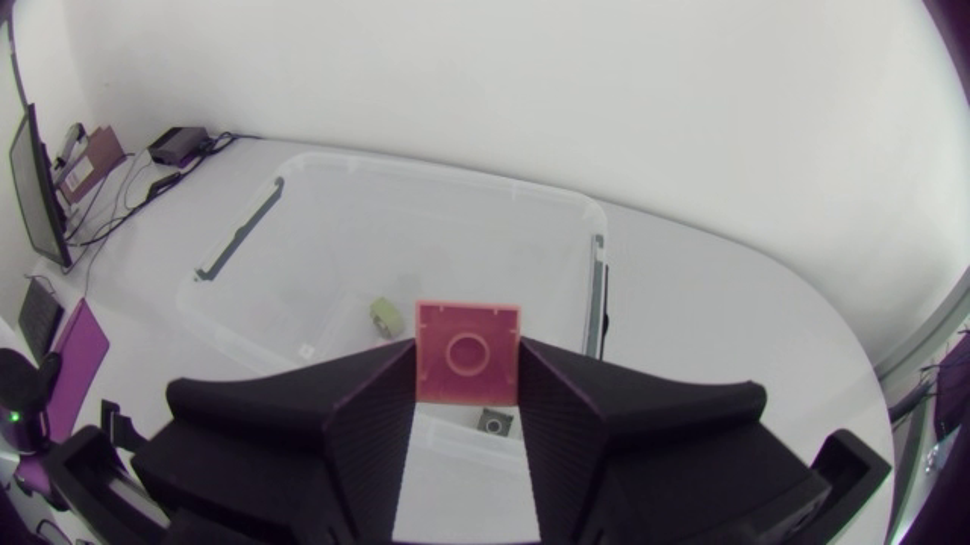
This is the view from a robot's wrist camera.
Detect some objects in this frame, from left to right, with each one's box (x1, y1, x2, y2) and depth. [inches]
1. clear plastic bin: [177, 151, 606, 374], 12.4 in
2. pale green block: [370, 297, 405, 339], 13.5 in

